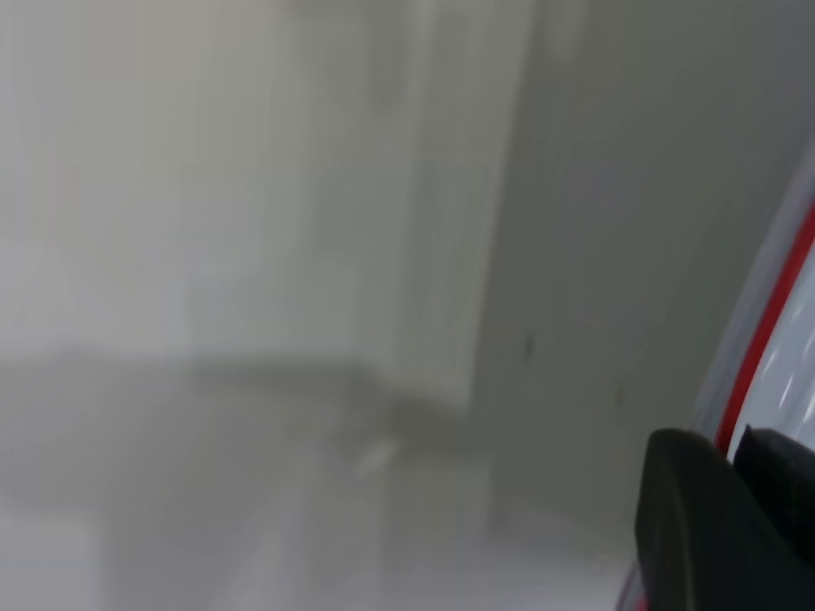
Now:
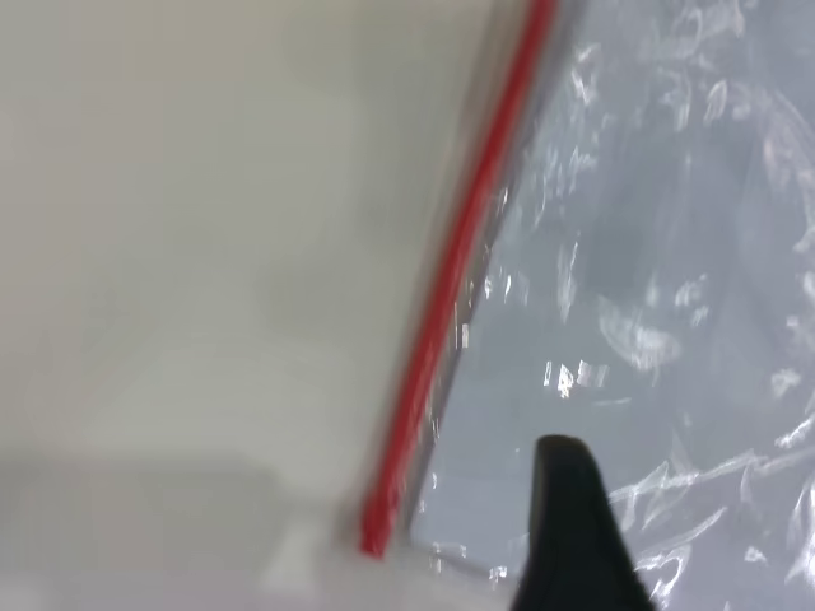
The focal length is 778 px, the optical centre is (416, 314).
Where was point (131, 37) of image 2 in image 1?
out of view
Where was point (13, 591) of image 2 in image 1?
out of view
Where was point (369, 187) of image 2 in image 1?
out of view
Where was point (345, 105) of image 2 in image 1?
out of view
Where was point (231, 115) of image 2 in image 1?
out of view
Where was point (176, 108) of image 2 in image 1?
out of view
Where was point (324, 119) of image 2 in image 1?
out of view
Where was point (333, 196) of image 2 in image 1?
out of view
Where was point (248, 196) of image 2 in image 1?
out of view
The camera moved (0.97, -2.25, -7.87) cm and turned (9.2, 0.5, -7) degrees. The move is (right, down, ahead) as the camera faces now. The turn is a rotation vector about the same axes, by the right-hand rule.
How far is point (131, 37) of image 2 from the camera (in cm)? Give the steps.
In image 1: out of view, so can't triangulate
Depth by eye ≈ 28.7 cm
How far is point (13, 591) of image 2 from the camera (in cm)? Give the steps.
In image 1: out of view, so can't triangulate
Depth by eye ≈ 24.0 cm
